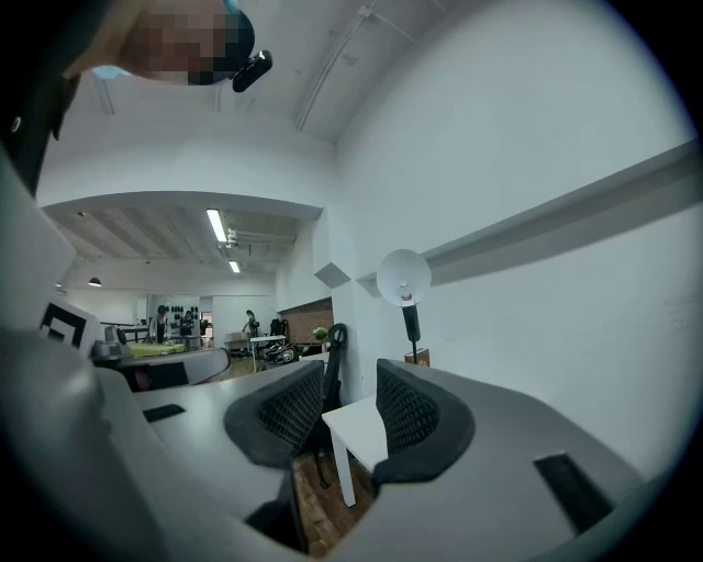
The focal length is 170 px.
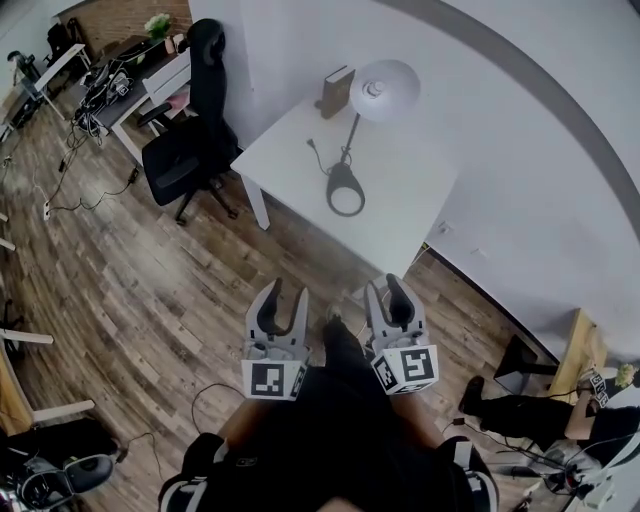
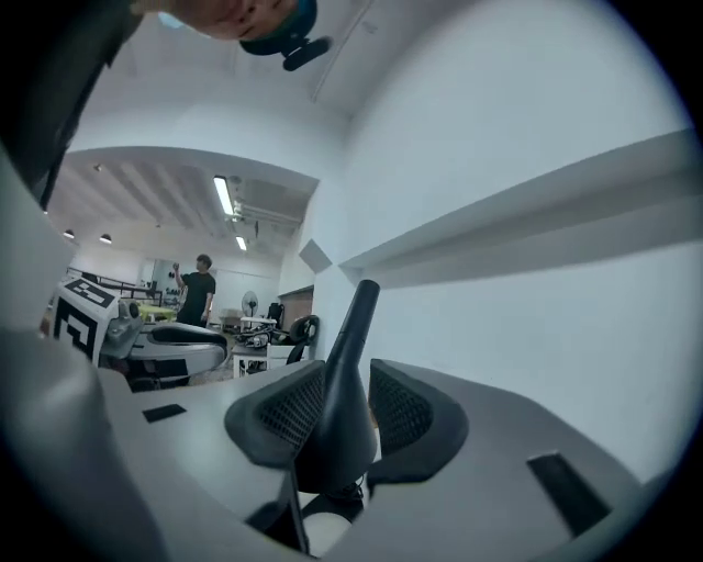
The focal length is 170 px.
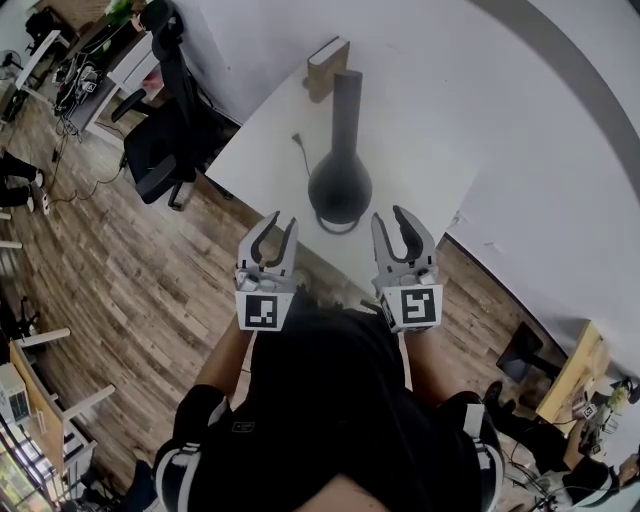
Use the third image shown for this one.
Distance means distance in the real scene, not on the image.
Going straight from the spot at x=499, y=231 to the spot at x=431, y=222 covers 0.215 m.
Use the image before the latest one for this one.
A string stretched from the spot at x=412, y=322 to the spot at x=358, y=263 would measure 0.458 m.
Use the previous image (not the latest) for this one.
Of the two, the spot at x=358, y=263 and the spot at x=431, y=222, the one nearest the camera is the spot at x=431, y=222.
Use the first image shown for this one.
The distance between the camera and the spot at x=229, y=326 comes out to 4.942 m.
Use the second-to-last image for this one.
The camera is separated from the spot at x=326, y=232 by 1.002 m.
